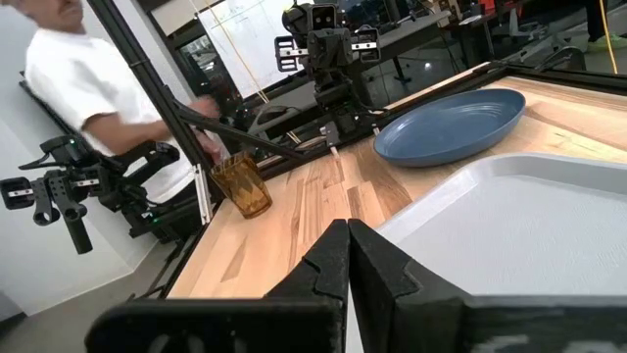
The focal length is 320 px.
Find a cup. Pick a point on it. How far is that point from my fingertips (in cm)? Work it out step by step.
Where the fingertips would meet: at (350, 231), depth ≈ 10.9 cm
Cup: at (236, 176), depth ≈ 60.0 cm
Forward = object depth - fingertip depth = 60.0 - 10.9 = 49.1 cm
Right of the fingertips ≈ -16.7 cm
Down from the fingertips ≈ -2.1 cm
Distance = √(forward² + right² + down²) = √(49.1² + (-16.7)² + (-2.1)²) = 51.9 cm
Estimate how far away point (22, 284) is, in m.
2.86
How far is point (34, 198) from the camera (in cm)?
66.0
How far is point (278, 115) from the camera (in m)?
1.11
